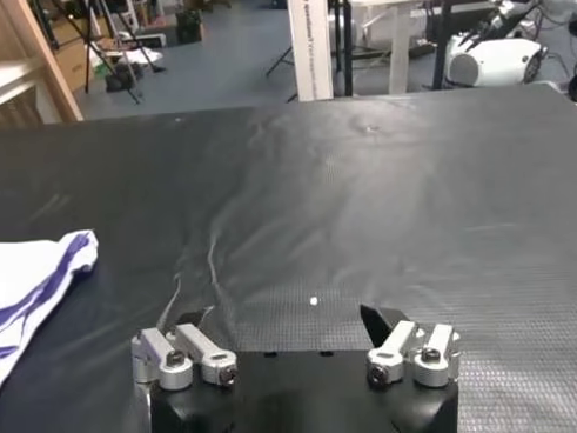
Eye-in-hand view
### Of the point at column 195, row 51 and the point at column 520, row 378, which has the smaller depth?
the point at column 520, row 378

### Of the point at column 444, row 237 and the point at column 355, row 157, which has the smaller depth?
the point at column 444, row 237

### Of the point at column 454, row 62 and the point at column 376, row 282, which has the smaller depth?
the point at column 376, row 282

